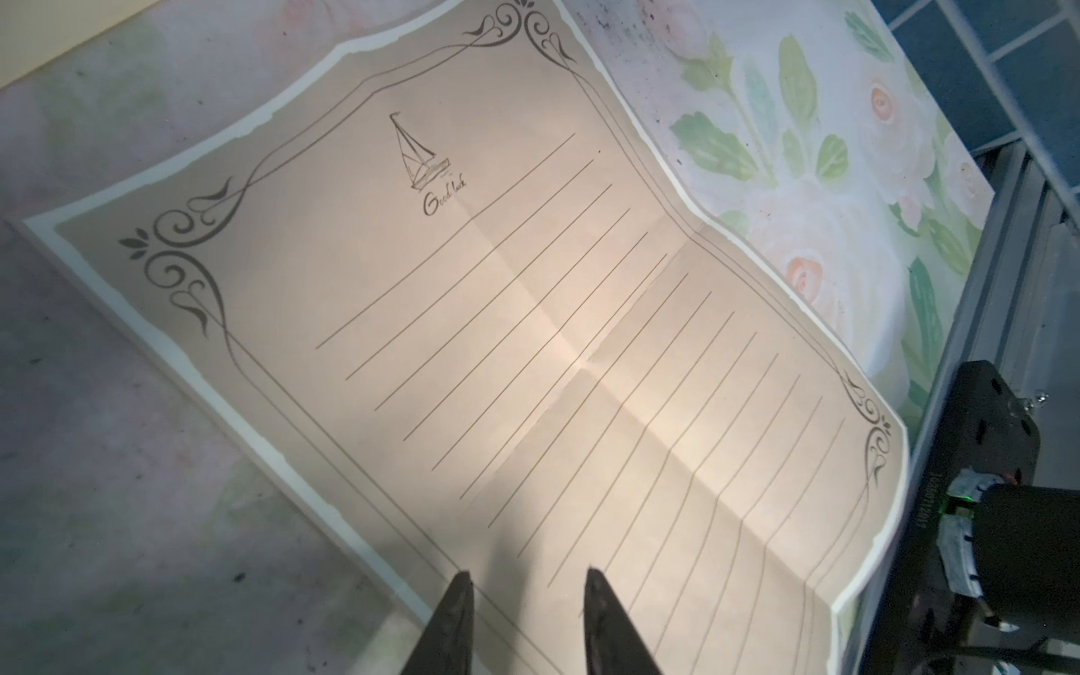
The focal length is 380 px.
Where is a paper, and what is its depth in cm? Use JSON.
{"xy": [425, 273], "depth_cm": 12.9}
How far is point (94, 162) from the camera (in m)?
0.103
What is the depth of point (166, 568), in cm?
9.7
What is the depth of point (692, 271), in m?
0.169
